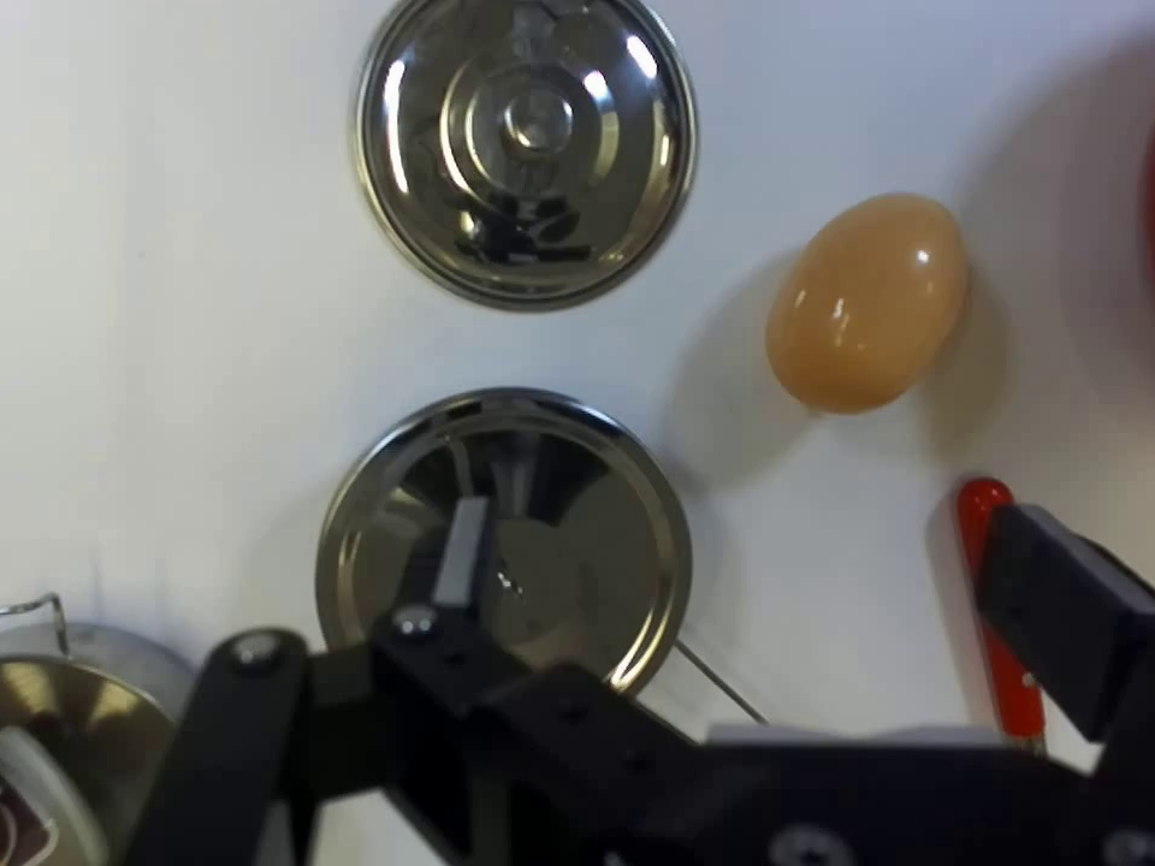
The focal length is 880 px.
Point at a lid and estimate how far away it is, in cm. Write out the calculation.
Location: (580, 516)
Opposite edges: (332, 502), (690, 559)
Apparent size = √((690 − 332)² + (559 − 502)²) = 363 px
True size ≈ 9.7 cm
Depth = focal length × true size ÷ apparent size = 880 × 9.7 ÷ 363 = 23.5 cm
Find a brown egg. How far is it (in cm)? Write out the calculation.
Location: (868, 303)
Opposite edges: (801, 403), (939, 203)
Apparent size = √((939 − 801)² + (403 − 203)²) = 243 px
True size ≈ 6.2 cm
Depth = focal length × true size ÷ apparent size = 880 × 6.2 ÷ 243 = 22.5 cm
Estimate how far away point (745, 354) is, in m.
0.260
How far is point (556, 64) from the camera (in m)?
0.236
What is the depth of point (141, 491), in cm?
24.2
